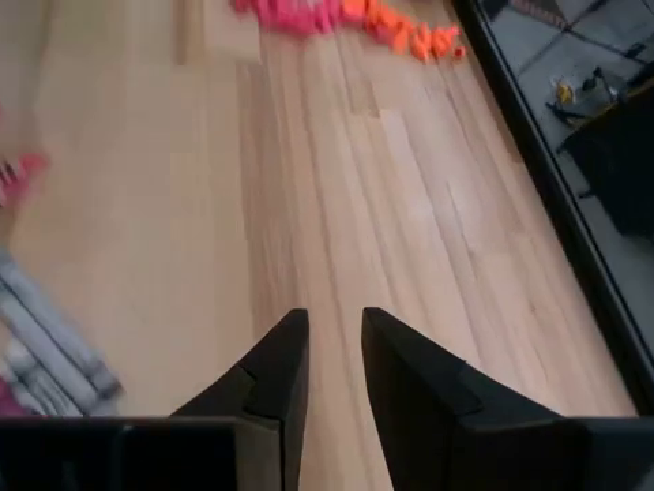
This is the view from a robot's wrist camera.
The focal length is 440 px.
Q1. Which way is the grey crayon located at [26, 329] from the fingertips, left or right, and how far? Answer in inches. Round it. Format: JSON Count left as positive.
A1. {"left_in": 5}

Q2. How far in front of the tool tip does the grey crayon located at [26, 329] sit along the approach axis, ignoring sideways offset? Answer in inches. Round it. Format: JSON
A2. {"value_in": 2}

